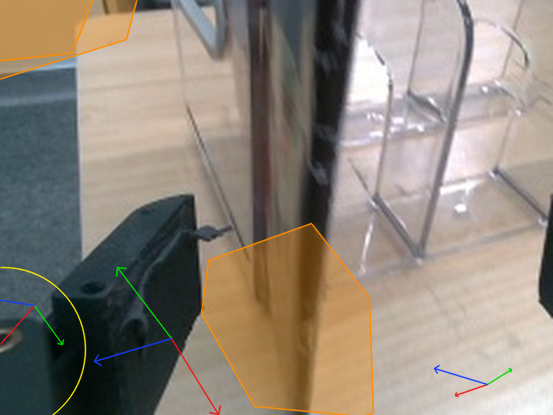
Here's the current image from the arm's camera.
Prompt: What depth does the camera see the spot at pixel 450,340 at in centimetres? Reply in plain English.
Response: It's about 20.6 centimetres away.

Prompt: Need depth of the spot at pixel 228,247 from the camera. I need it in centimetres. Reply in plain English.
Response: Depth: 24.6 centimetres.

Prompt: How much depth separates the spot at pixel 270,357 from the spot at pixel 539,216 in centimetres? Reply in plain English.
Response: by 6.0 centimetres

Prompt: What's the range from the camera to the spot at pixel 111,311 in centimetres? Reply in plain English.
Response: The depth is 6.9 centimetres.

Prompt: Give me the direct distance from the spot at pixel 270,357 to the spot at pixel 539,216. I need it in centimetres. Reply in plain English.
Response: Approximately 16.5 centimetres.

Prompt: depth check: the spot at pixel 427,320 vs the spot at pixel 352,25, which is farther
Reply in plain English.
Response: It's the spot at pixel 427,320.

